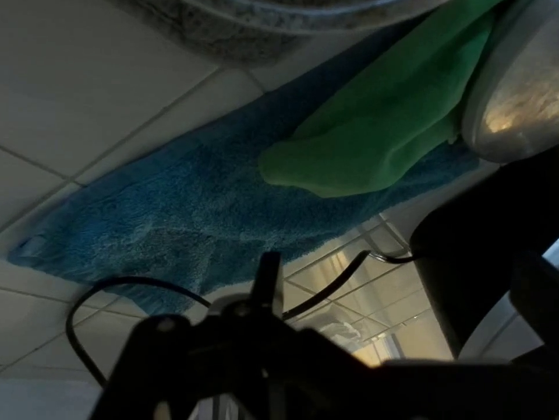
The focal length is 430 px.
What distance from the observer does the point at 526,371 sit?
8.9 centimetres

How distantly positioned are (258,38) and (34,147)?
0.396ft

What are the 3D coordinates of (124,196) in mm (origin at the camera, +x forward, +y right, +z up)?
(246, -85, 7)

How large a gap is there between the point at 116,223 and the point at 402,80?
0.582 feet

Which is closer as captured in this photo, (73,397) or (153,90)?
(153,90)

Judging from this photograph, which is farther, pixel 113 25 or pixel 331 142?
pixel 331 142

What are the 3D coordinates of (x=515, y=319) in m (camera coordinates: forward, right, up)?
(0.311, 0.180, -0.084)

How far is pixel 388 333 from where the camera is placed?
68.4 centimetres

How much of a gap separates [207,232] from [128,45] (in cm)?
12.8

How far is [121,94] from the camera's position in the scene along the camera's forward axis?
204 mm

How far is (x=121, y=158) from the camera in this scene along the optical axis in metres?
0.237

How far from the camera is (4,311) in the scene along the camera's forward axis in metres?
0.323

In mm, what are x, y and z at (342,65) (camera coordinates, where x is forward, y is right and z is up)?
(220, 33, 75)

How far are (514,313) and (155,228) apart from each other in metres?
0.266

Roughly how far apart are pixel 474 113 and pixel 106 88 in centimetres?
18.9

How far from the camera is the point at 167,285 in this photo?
0.323 m

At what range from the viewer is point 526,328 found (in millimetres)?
313

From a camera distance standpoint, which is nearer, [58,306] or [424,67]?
[424,67]

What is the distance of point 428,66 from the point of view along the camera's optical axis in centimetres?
20.7

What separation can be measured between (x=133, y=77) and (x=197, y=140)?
48mm

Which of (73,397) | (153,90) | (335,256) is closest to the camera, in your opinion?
(153,90)

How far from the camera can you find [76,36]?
0.584 feet

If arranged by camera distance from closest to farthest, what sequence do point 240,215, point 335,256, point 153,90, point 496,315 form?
point 153,90 → point 240,215 → point 496,315 → point 335,256
